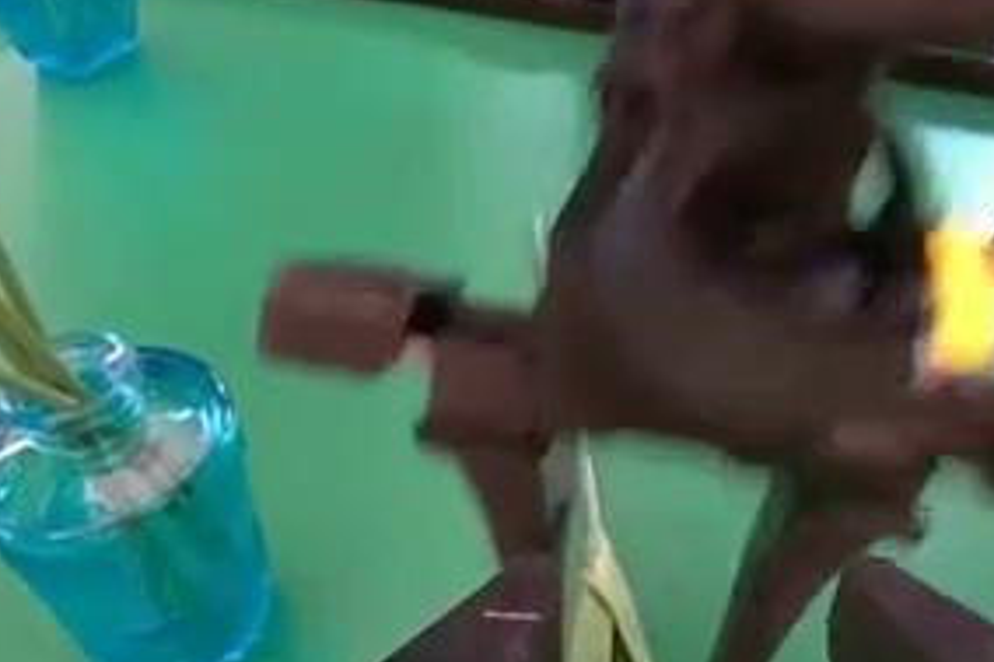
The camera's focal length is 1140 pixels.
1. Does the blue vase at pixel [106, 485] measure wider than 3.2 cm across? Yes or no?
Yes.
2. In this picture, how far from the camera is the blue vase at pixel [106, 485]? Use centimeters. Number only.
27.7
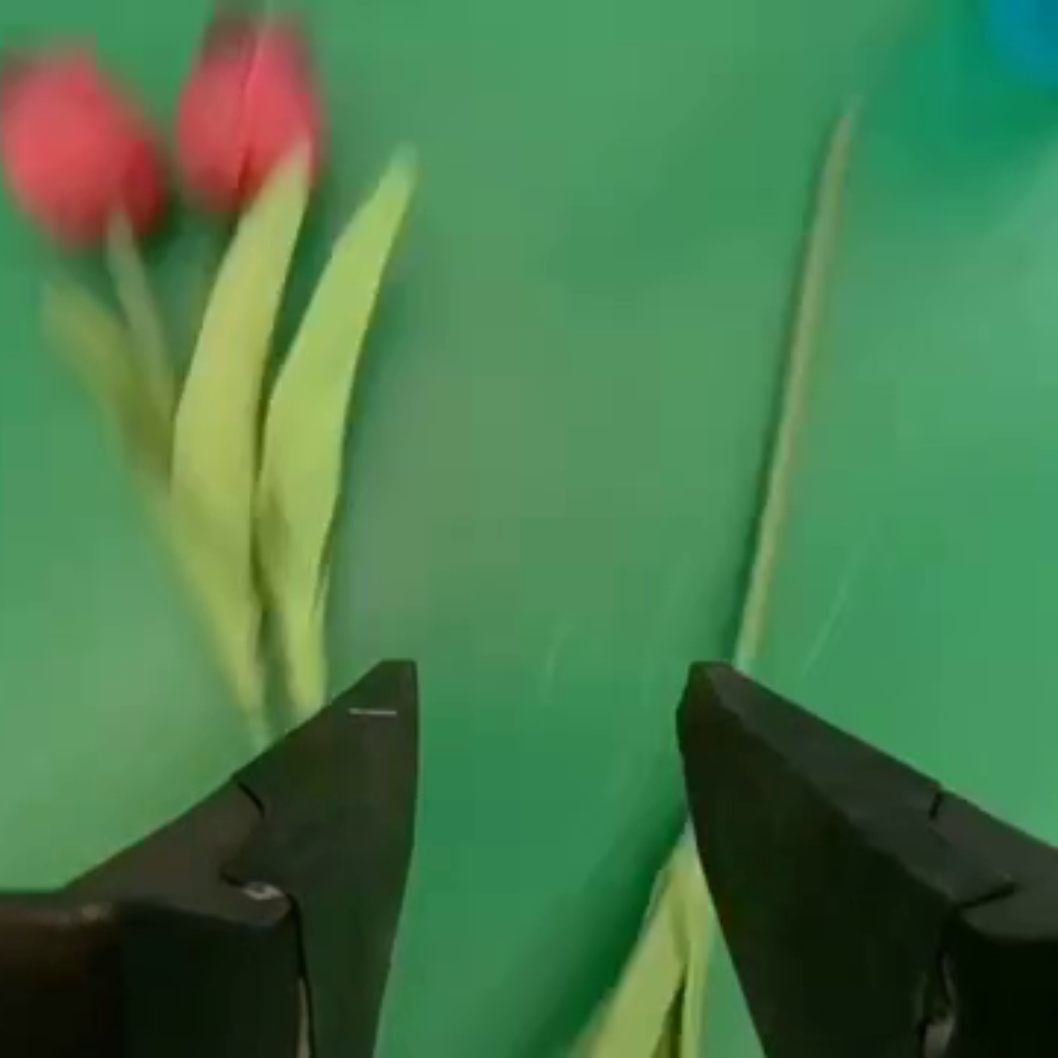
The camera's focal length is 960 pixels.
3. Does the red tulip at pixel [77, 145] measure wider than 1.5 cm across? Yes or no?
Yes.
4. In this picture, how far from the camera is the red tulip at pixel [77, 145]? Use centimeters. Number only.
20.0
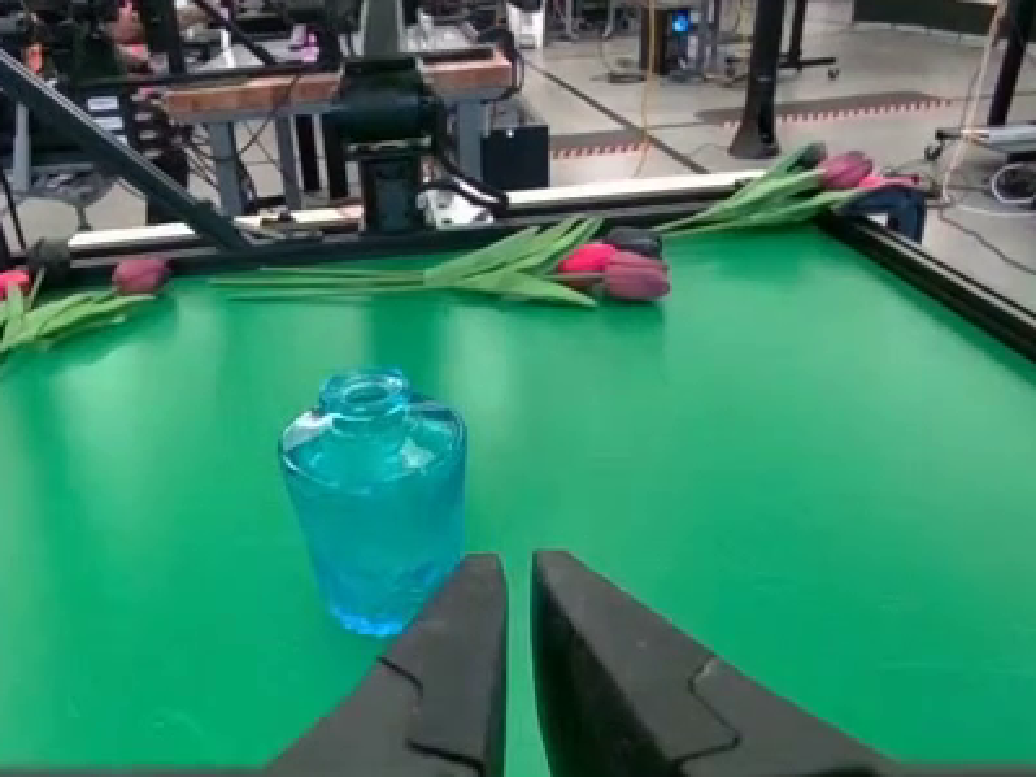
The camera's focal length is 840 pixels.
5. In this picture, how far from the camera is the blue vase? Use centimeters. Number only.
29.1
